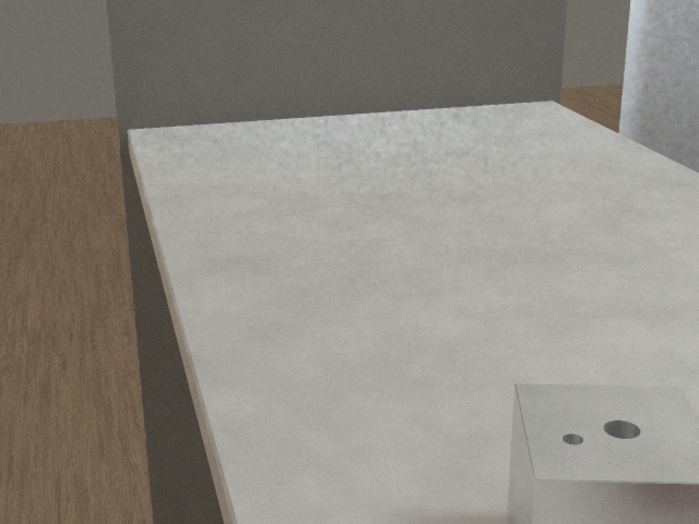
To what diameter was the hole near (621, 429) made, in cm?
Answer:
1.6
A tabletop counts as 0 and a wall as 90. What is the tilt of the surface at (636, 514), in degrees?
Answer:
90
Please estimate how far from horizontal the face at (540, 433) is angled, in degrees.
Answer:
0
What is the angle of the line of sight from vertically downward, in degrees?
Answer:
69
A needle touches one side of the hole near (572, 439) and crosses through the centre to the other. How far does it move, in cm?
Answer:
0.9
